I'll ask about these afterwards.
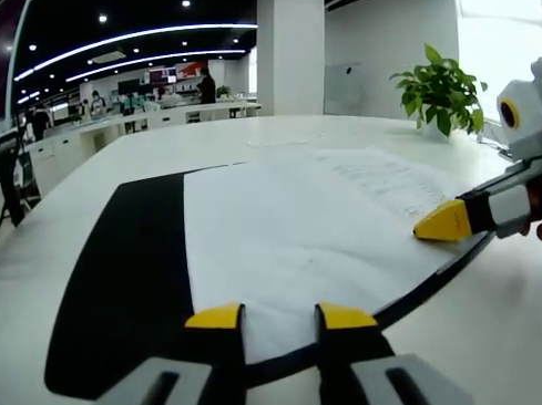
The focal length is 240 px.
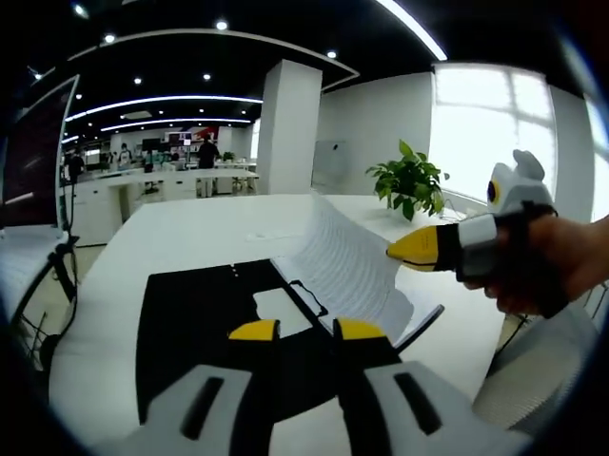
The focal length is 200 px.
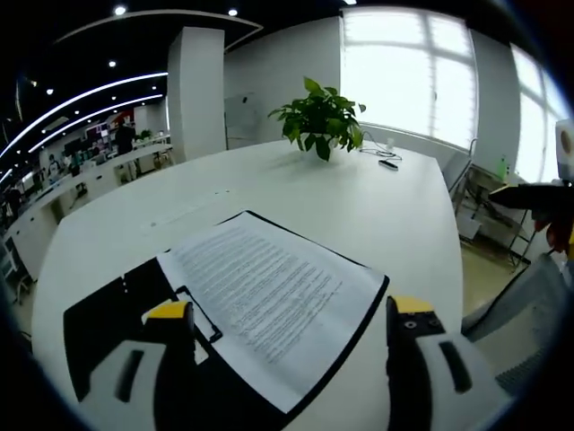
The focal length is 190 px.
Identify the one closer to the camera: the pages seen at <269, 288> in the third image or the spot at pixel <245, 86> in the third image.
pages seen at <269, 288> in the third image

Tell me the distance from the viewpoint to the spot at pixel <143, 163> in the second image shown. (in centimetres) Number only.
378.9

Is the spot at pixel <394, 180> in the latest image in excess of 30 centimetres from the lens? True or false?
true

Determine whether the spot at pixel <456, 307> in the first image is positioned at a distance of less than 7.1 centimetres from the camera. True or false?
false

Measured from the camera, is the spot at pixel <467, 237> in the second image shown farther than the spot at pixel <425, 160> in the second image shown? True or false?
false

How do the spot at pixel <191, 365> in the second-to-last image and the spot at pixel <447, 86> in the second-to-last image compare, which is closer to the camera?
spot at pixel <191, 365> in the second-to-last image

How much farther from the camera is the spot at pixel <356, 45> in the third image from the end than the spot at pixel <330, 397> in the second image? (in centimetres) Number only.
262.9

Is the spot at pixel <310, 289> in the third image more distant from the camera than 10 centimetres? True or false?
true

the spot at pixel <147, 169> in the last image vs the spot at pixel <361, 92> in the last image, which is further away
spot at pixel <147, 169> in the last image

